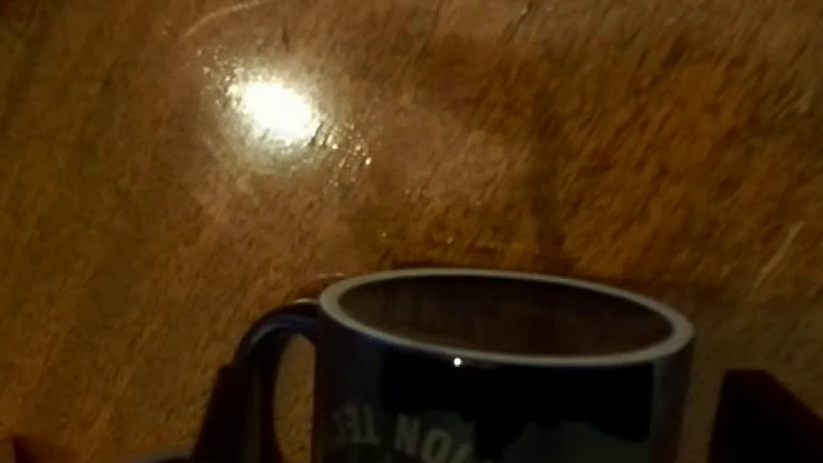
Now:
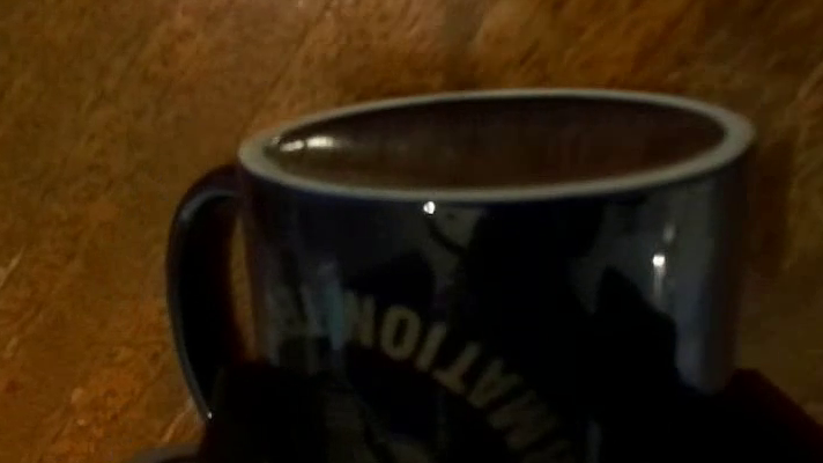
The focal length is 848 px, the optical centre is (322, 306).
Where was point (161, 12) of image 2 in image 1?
[258, 270]
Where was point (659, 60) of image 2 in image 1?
[640, 275]
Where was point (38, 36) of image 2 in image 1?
[163, 296]
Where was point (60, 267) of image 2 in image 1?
out of view
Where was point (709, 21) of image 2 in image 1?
[672, 245]
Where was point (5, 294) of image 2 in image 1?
out of view
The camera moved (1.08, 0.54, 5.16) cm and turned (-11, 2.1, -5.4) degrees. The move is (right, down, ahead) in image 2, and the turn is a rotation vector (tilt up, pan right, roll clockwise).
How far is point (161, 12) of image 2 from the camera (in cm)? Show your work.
Match in image 1: (258, 270)
Lens distortion: small
Without the rotation = (258, 270) rotated by (11, -2.1, 5.4) degrees = (236, 96)
Disparity in y = 96 - 12 = 84 px
Pixels from centre = 96 - 306 = -210 px
Depth = (focal length · move down - pixels from centre · move ahead) / disparity = (848 · 0.54 - (-210) · 5.16) / 84 = (457.92 - (-1083.6)) / 84 = 1541.52 / 84 = 18.4 cm
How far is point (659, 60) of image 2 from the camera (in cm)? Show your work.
Match in image 1: (640, 275)
Lens distortion: small
Without the rotation = (640, 275) rotated by (11, -2.1, 5.4) degrees = (621, 140)
Disparity in y = 140 - 60 = 80 px
Pixels from centre = 140 - 306 = -166 px
Depth = (focal length · move down - pixels from centre · move ahead) / disparity = (848 · 0.54 - (-166) · 5.16) / 80 = (457.92 - (-856.56)) / 80 = 1314.48 / 80 = 16.4 cm
